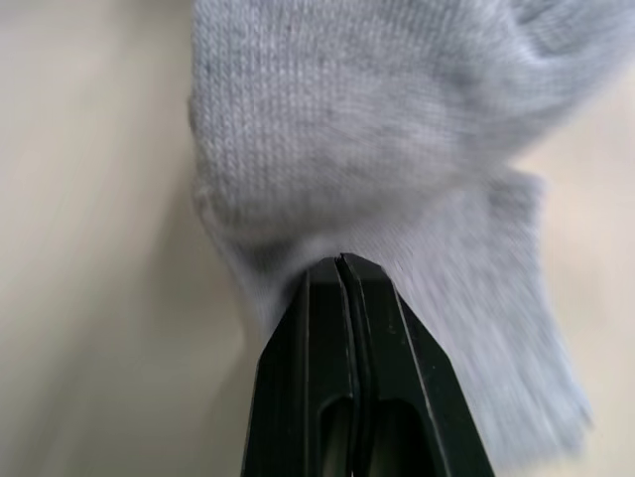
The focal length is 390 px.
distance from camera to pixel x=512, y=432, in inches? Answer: Approx. 3.5 in.
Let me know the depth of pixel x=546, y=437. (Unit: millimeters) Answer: Approx. 88 mm.
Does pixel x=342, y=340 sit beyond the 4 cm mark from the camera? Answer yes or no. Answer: Yes.
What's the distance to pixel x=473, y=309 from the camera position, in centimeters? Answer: Approx. 10.0 cm.
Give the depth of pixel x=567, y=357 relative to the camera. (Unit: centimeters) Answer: Approx. 9.6 cm.
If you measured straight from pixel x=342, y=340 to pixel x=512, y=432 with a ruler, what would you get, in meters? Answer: Approx. 0.055 m.
